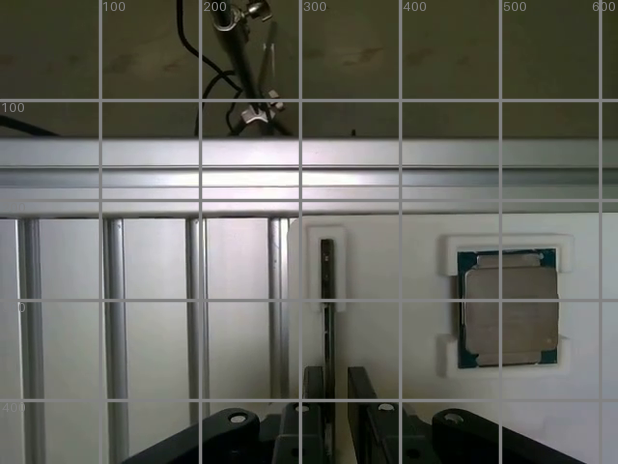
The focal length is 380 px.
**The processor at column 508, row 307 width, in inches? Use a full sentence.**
The breadth of the processor at column 508, row 307 is about 1.8 inches.

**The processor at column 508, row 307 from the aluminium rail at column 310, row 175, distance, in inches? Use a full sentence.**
The Euclidean distance from the processor at column 508, row 307 to the aluminium rail at column 310, row 175 measures 4.2 inches.

